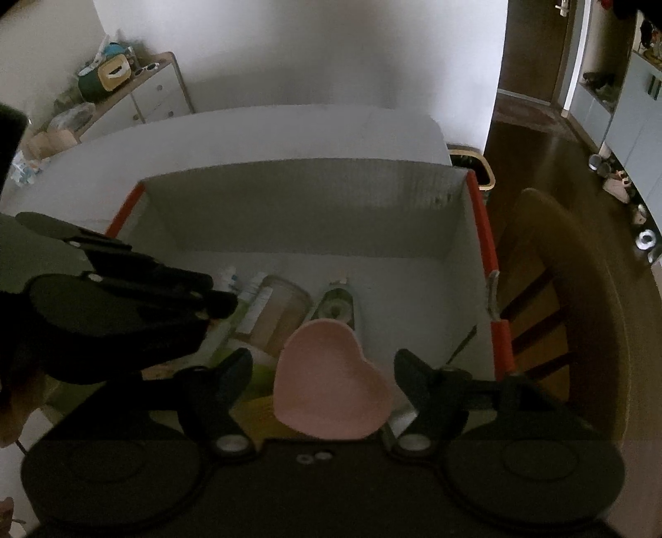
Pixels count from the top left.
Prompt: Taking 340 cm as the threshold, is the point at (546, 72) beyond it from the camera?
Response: No.

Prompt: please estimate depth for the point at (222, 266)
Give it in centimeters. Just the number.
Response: 27.2

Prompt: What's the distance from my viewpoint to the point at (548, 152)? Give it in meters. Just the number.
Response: 1.430

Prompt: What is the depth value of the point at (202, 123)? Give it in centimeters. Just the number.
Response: 45.4

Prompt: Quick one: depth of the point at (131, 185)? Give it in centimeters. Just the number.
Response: 39.2

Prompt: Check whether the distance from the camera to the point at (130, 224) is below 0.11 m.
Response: No.

